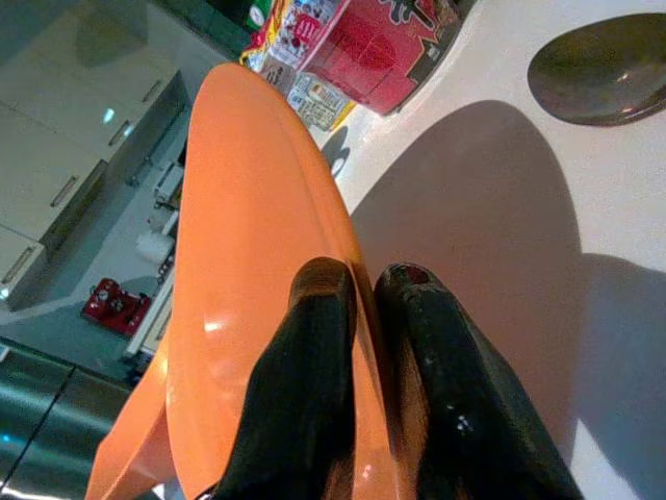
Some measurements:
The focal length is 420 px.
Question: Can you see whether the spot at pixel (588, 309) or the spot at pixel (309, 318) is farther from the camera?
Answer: the spot at pixel (588, 309)

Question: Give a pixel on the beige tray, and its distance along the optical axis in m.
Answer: I don't see any beige tray in this image.

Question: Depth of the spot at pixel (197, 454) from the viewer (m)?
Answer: 0.237m

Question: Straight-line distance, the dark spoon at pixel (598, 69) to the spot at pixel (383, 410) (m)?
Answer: 0.138m

